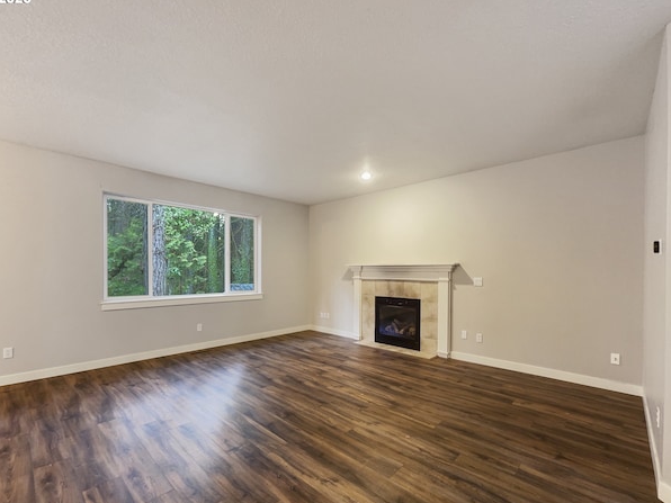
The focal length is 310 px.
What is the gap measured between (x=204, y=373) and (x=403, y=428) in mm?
2549

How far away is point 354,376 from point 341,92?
3.03 m

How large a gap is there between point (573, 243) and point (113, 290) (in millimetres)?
5863

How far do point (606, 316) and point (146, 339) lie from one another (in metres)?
5.75

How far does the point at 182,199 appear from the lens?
4.86 metres

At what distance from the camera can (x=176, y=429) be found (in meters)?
2.47

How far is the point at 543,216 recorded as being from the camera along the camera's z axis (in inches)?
147

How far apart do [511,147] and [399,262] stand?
2.36 metres

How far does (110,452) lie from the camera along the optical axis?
7.02ft

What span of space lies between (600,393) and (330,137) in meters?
3.87

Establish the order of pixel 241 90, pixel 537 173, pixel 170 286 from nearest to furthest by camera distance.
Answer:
pixel 241 90, pixel 537 173, pixel 170 286

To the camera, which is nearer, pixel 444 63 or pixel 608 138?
pixel 444 63

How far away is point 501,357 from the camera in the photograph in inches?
157

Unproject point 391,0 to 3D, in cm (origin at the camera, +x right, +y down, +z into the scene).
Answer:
(29, -129, 161)

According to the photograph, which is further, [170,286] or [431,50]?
[170,286]

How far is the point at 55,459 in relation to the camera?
207 centimetres

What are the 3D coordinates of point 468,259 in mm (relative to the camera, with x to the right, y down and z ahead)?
(1900, 116, 4360)

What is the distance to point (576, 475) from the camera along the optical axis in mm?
1883

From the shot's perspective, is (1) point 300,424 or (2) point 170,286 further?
(2) point 170,286

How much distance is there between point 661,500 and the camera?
1648 millimetres

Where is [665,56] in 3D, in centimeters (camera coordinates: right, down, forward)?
(190, -111, 177)

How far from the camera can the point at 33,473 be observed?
1933mm

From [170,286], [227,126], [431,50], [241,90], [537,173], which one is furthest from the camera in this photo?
[170,286]
